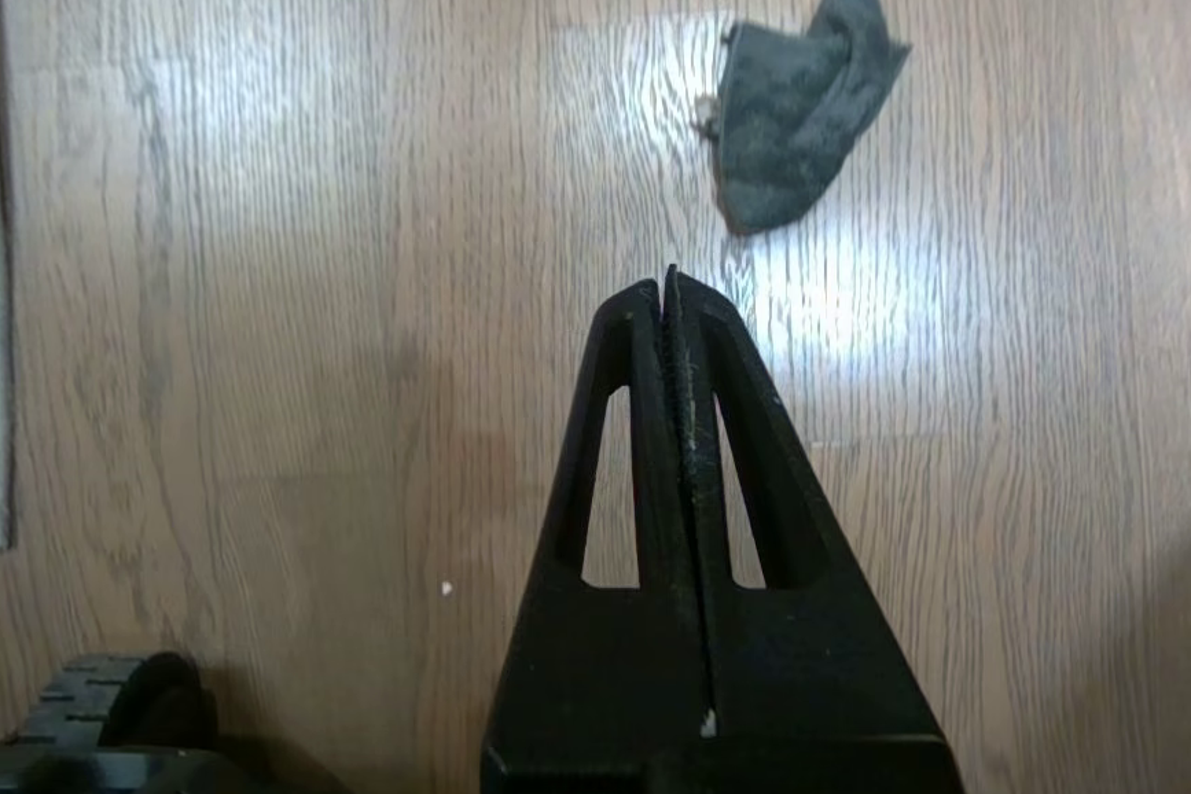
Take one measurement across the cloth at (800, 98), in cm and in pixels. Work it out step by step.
True span ≈ 10.7 cm
Edges: (768, 26), (836, 178)
Apparent span = √((836 - 768)² + (178 - 26)²) = 167 px
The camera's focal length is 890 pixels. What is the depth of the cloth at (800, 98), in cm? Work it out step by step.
Depth = focal length · true span / apparent span = 890 · 10.7 / 167 = 57.0 cm
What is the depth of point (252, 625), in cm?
61.2
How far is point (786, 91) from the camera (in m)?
0.55
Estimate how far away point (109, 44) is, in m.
0.62
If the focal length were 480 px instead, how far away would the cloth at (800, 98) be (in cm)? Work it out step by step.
Depth = focal length · true span / apparent span = 480 · 10.7 / 167 = 30.8 cm
